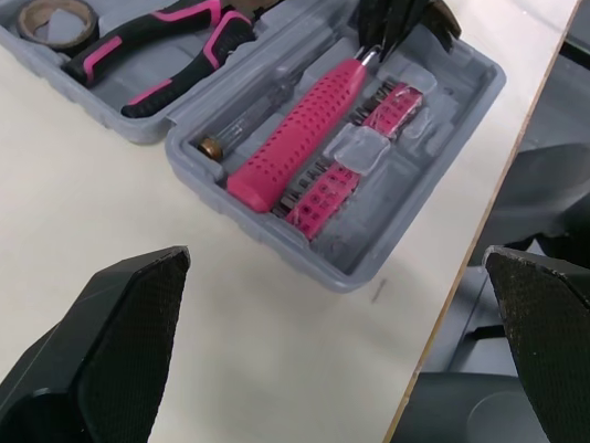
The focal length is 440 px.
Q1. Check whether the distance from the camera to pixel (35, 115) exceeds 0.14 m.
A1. yes

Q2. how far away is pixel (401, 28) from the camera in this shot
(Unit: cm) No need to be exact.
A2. 23 cm

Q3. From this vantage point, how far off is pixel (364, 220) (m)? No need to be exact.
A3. 0.21 m

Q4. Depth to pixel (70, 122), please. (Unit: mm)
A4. 216 mm

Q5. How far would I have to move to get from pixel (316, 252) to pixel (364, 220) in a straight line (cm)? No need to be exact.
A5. 3 cm

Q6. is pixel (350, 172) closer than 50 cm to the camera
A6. yes

